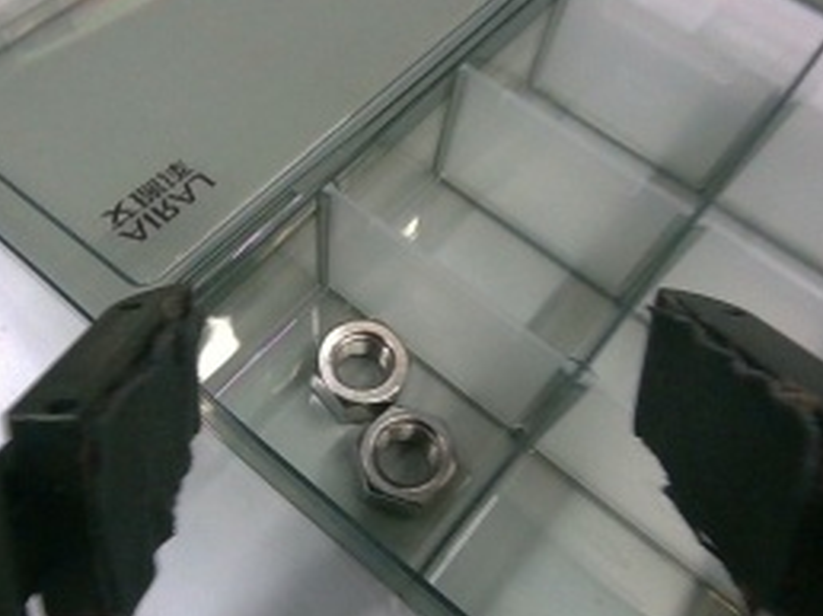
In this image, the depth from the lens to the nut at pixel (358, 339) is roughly 16.4 centimeters.
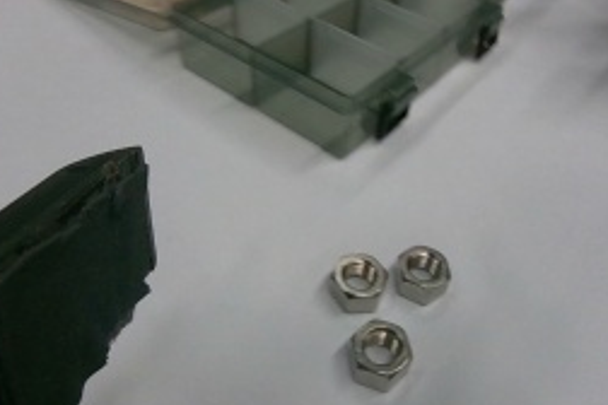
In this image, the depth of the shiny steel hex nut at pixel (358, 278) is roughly 22.2 centimeters.
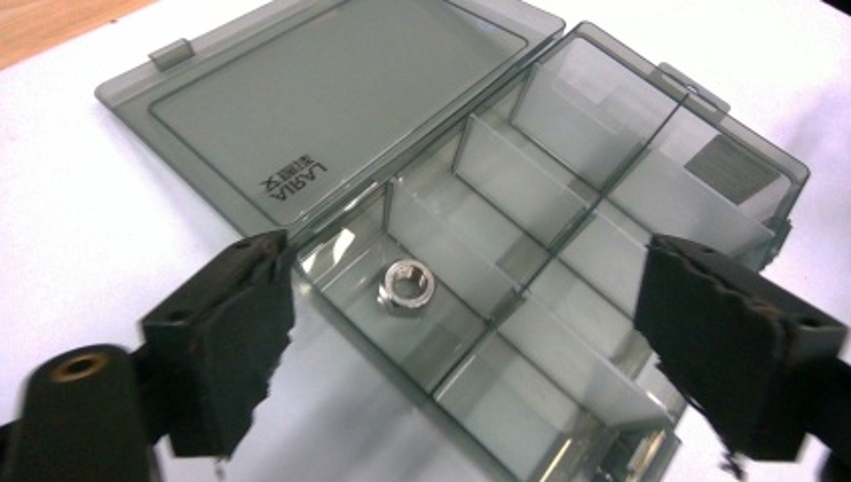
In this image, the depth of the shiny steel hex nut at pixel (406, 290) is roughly 18.6 centimeters.
